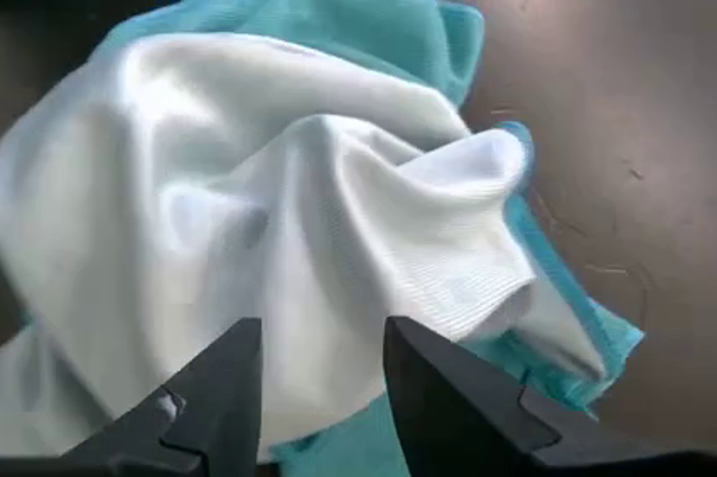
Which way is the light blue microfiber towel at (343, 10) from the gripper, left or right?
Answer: Right for the light blue microfiber towel at (343, 10).
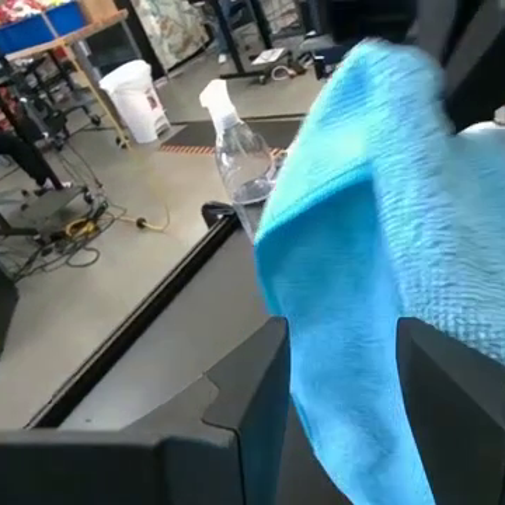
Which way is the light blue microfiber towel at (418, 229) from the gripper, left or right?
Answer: Right for the light blue microfiber towel at (418, 229).
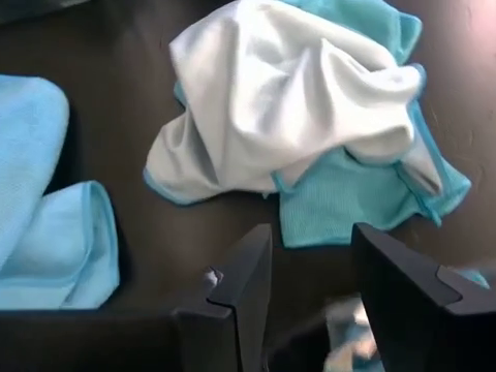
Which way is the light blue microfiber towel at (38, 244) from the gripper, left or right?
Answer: Left for the light blue microfiber towel at (38, 244).
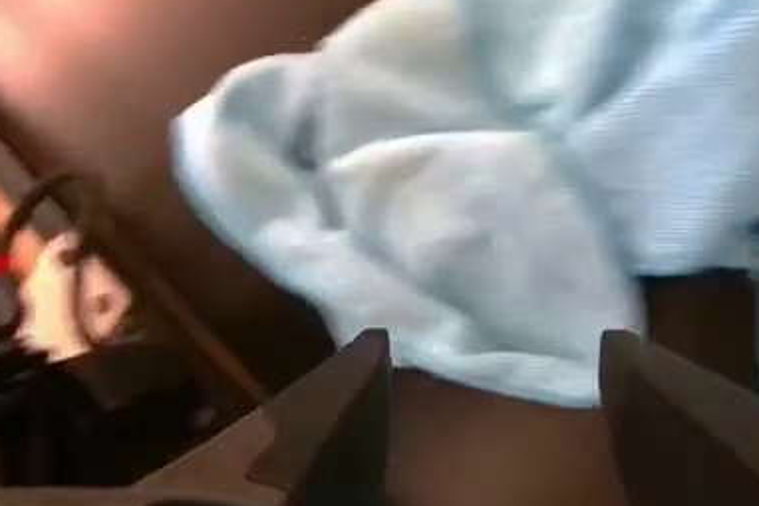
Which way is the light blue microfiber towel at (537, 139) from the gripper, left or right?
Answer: Right for the light blue microfiber towel at (537, 139).
